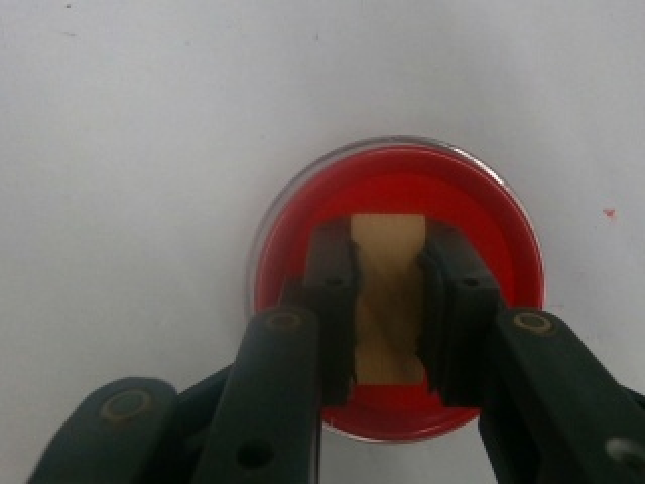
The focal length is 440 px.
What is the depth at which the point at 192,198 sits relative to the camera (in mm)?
119

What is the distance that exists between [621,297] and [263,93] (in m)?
0.126

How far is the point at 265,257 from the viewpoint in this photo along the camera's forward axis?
0.360ft

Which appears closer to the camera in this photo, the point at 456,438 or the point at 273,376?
the point at 273,376

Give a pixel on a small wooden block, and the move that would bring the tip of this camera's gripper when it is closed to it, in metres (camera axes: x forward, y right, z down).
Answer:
(385,293), offset (-0.018, -0.001, 0.005)

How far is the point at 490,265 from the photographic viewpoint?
0.116 meters

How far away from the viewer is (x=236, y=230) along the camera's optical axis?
121 mm

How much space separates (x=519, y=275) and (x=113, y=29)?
12.4cm

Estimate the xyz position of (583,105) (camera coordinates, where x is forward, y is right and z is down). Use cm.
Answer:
(12.8, 7.9, -4.1)

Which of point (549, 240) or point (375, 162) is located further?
point (549, 240)

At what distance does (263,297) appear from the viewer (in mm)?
110

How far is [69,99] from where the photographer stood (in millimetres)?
115

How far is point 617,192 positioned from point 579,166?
0.016 metres

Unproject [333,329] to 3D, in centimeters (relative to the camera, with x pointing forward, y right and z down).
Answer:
(7.7, 0.2, 1.5)

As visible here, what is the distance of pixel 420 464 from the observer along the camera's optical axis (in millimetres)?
131

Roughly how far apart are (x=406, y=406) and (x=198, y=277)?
6.4cm

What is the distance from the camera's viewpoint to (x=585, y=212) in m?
0.130

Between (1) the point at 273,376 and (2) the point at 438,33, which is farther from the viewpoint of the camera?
(2) the point at 438,33
